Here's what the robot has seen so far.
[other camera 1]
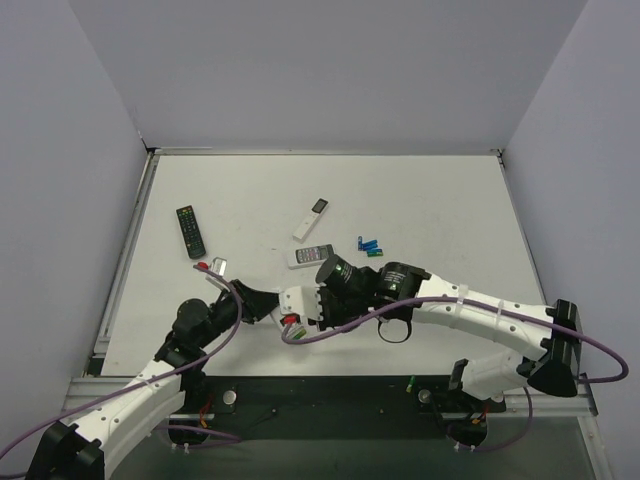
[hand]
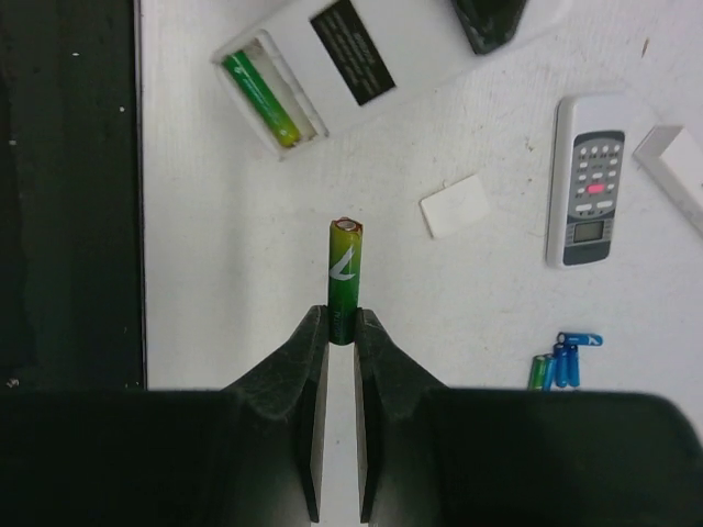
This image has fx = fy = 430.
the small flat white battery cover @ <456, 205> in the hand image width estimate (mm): 33
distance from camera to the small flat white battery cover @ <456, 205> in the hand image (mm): 316
